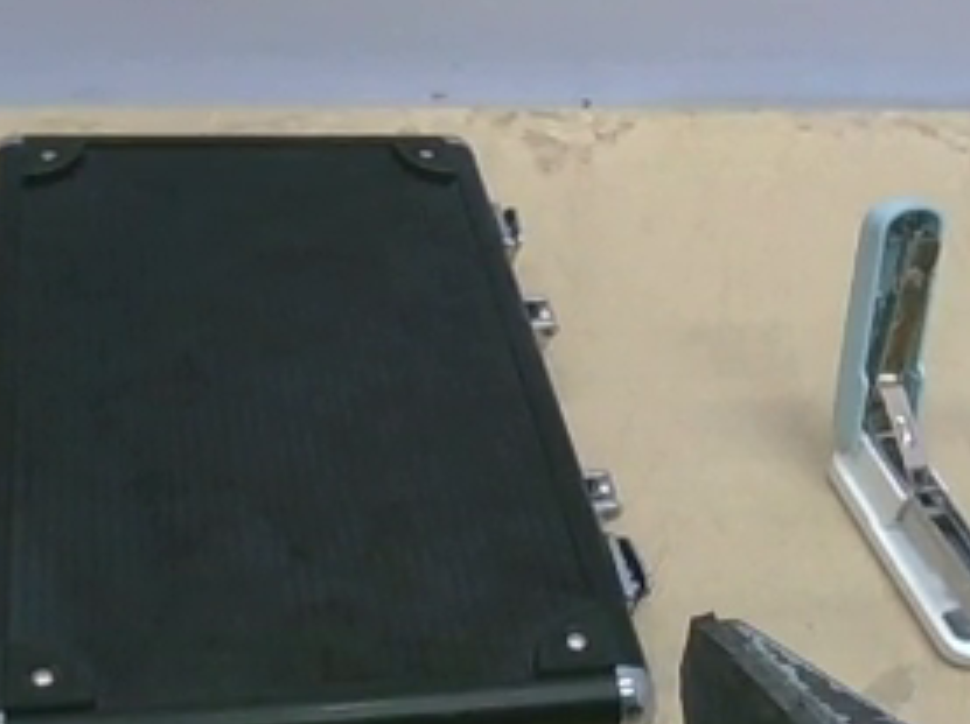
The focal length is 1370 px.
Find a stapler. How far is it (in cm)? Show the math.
Pixel: (961, 589)
Edges: (863, 225), (949, 660)
Size in the image = sqrt((949 - 863)**2 + (660 - 225)**2) = 443 px
True size ~ 16.6 cm
Distance = focal length * true size / size in the image = 1370 * 16.6 / 443 = 51.3 cm
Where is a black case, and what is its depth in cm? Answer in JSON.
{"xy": [299, 578], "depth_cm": 42.1}
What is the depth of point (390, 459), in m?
0.460
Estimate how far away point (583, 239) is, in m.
0.656
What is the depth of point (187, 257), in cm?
52.2
